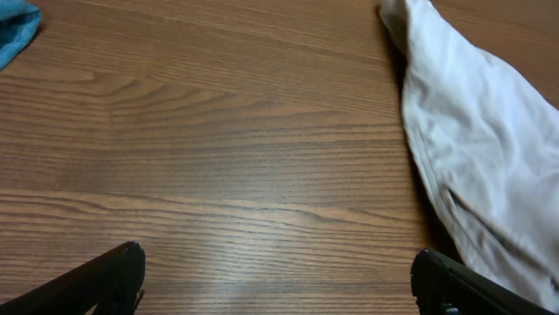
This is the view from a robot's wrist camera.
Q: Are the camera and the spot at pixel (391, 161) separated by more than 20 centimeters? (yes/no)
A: yes
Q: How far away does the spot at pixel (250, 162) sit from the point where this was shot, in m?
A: Looks like 0.292 meters.
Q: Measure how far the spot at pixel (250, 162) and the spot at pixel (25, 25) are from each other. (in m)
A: 0.246 meters or so.
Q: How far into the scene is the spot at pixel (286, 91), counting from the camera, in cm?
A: Around 33.6 centimeters.
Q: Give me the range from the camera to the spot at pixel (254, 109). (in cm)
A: It's roughly 31.5 centimeters from the lens.
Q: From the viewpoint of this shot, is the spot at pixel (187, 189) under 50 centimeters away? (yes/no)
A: yes
